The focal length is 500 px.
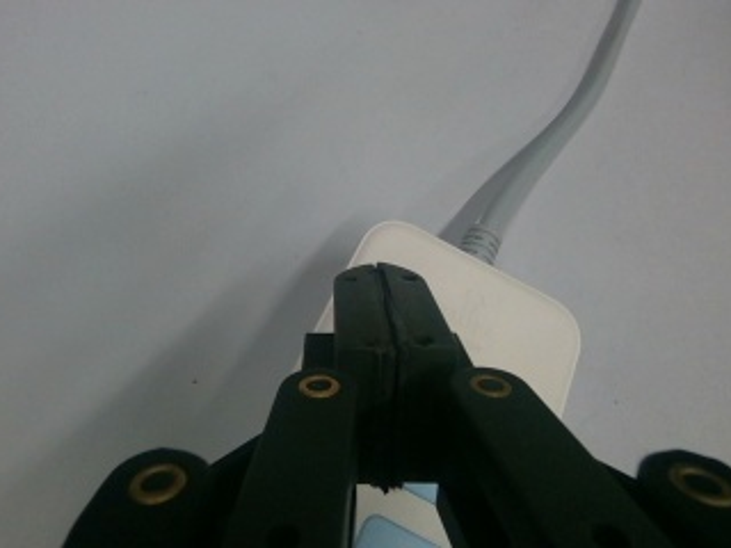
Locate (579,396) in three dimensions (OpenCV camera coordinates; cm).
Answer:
(7.2, 4.2, 17.4)

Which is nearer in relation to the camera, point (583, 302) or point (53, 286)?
point (53, 286)

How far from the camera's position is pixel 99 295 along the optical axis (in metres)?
0.15

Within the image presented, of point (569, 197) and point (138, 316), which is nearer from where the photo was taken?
point (138, 316)

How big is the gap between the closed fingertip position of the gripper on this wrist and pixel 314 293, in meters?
0.06

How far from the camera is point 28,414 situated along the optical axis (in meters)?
0.14

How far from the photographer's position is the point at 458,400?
0.07m

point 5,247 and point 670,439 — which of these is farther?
point 670,439

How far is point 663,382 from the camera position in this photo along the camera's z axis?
0.18m

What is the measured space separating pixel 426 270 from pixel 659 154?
0.458 feet

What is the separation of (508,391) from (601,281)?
0.14m

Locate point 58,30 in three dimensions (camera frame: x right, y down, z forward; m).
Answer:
(-0.116, -0.092, 0.177)

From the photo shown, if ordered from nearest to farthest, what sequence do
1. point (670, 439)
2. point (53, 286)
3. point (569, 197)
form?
point (53, 286)
point (670, 439)
point (569, 197)

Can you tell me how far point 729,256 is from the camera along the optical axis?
0.21m

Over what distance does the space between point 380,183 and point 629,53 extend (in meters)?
0.14

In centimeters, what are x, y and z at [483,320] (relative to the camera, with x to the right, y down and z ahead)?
(3.3, 1.3, 14.4)

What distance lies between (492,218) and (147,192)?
0.12 m

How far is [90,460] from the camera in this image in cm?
13.5

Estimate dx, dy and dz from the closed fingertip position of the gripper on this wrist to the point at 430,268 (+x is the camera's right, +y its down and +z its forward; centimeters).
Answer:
(1.8, -0.9, 3.3)

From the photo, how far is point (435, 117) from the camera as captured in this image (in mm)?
201

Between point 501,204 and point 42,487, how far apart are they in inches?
6.97

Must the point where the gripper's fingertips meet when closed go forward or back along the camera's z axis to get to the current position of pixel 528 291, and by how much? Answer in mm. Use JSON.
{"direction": "forward", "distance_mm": 37}

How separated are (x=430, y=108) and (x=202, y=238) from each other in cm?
10.5

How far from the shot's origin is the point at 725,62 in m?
0.25

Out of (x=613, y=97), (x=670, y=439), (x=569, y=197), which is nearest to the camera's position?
(x=670, y=439)

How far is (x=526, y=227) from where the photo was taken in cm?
19.3

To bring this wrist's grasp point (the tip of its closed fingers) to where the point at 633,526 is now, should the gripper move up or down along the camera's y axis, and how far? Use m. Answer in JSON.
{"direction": "down", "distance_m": 0.017}
